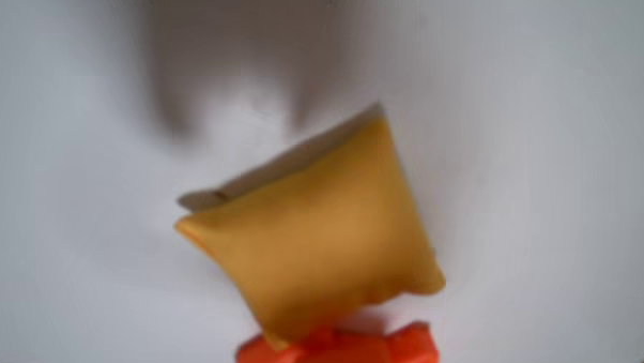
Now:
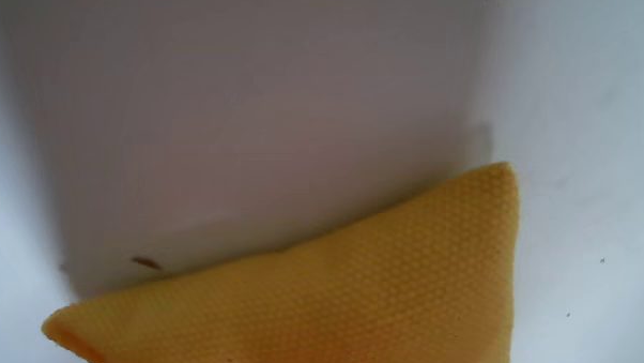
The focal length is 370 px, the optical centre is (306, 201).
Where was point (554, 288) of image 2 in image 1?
[456, 204]
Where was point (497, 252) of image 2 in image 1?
[387, 164]
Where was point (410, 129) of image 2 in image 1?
[337, 112]
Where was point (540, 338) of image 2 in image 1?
[467, 248]
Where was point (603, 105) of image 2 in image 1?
[428, 91]
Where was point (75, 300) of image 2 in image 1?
[186, 222]
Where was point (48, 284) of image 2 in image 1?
[174, 212]
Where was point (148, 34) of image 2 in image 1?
[225, 84]
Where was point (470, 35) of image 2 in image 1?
[352, 69]
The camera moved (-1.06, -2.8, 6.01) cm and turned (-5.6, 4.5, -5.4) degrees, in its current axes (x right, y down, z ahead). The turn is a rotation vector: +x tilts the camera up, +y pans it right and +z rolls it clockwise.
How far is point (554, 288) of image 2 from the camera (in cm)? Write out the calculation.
Match in image 1: (456, 204)
Lens distortion: small
Without the rotation = (456, 204) rotated by (5.6, -4.5, 5.4) degrees = (424, 181)
Shift in x = 424 − 554 = -130 px
Pixels from centre = 424 − 306 = 118 px
Depth = (focal length × move right − pixels from centre × move ahead) ÷ shift = (370 × (-1.06) − 118 × 6.01) ÷ (-130) = (-392.2 − 709.18) ÷ (-130) = -1101.38 ÷ (-130) = 8.5 cm
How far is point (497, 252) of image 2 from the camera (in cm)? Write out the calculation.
Match in image 1: (387, 164)
Lens distortion: small
Without the rotation = (387, 164) rotated by (5.6, -4.5, 5.4) degrees = (363, 134)
Shift in x = 363 − 497 = -134 px
Pixels from centre = 363 − 306 = 57 px
Depth = (focal length × move right − pixels from centre × move ahead) ÷ shift = (370 × (-1.06) − 57 × 6.01) ÷ (-134) = (-392.2 − 342.57) ÷ (-134) = -734.77 ÷ (-134) = 5.5 cm
